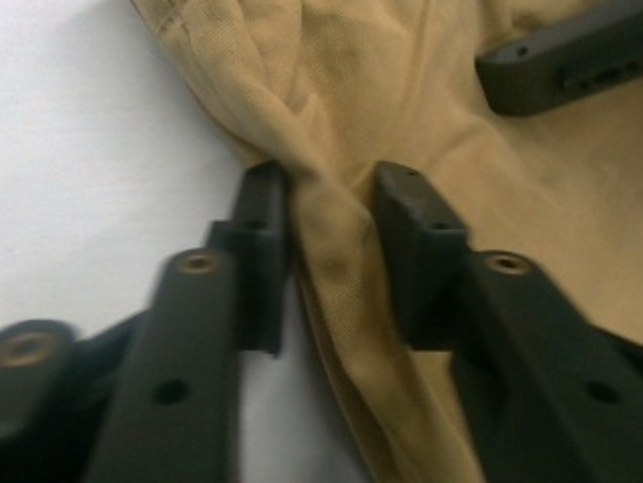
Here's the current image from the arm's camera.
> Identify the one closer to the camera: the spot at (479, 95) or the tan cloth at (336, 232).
the tan cloth at (336, 232)
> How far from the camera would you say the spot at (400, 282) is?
8.7 centimeters
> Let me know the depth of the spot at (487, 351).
7.1 centimeters
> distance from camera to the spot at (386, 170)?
10.5 centimeters
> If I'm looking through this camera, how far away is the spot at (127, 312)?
9.5 centimeters
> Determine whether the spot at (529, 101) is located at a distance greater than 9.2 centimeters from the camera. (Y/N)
Y
